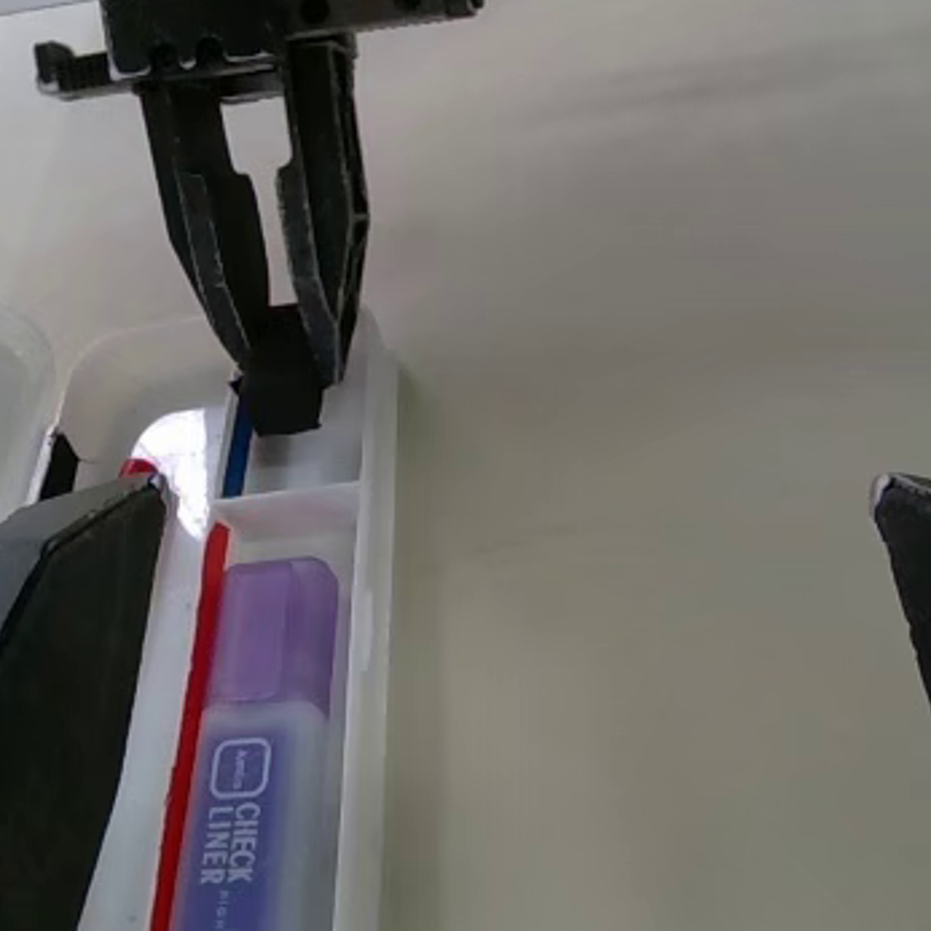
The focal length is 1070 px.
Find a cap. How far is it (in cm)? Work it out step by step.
Position in the image: (280, 602)
Edges: (217, 628), (332, 636)
Apparent size = √((332 − 217)² + (636 − 628)²) = 115 px
True size ≈ 2.5 cm
Depth = focal length × true size ÷ apparent size = 1070 × 2.5 ÷ 115 = 23.3 cm
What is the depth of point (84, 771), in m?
0.082
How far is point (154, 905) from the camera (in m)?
0.198
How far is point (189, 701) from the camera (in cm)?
22.1
